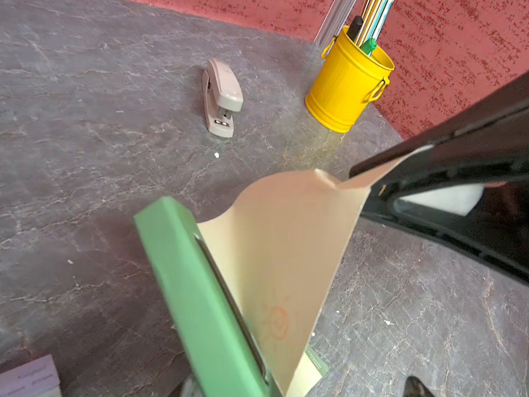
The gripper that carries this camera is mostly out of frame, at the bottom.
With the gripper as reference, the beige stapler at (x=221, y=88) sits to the left.
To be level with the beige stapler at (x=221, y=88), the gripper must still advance 28.5 cm.
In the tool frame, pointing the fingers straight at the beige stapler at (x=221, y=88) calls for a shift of 8.3 cm left and 6.6 cm up.
